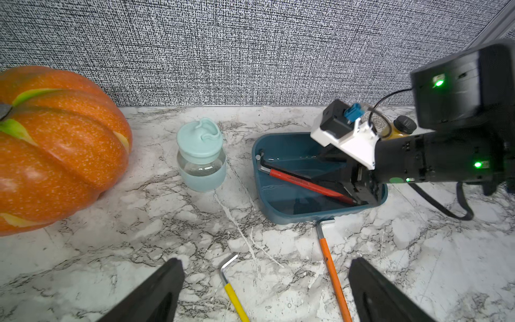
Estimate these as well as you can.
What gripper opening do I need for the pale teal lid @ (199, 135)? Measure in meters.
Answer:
approx. 0.062 meters
